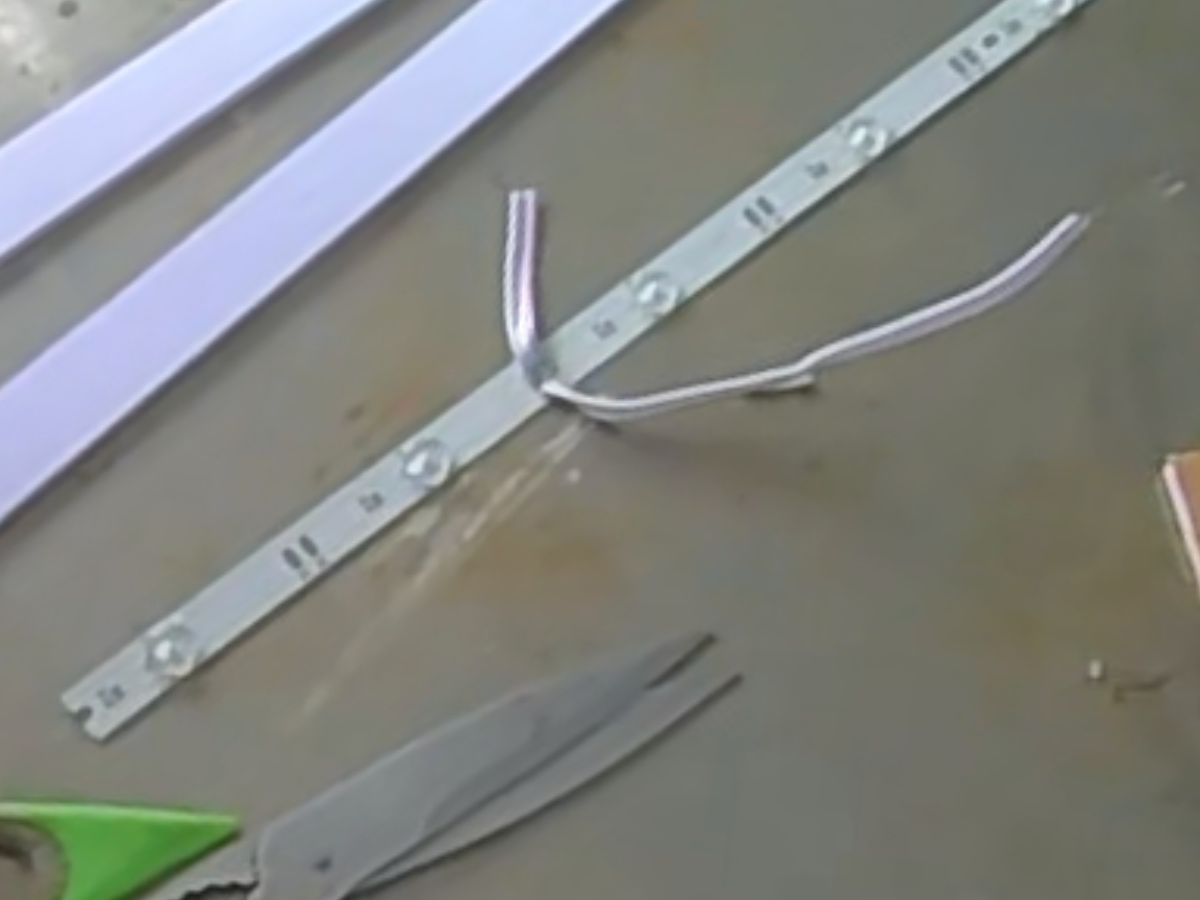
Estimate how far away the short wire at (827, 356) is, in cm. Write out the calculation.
Endpoints: (506, 207), (1084, 233)
Real span ≈ 14.6 cm
Apparent span = √((1084 - 506)² + (233 - 207)²) = 579 px
Focal length ≈ 1960 px
Depth = focal length × real span / apparent span = 1960 × 14.6 / 579 = 49.4 cm
